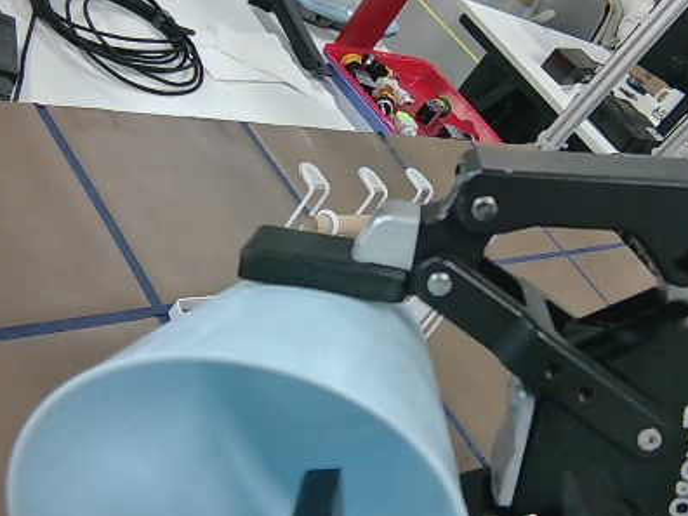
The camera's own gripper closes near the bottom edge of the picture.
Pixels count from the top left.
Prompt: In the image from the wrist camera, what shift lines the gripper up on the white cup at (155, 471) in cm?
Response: left: 6.8, then up: 0.1

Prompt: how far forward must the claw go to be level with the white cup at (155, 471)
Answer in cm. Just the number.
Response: 1.7

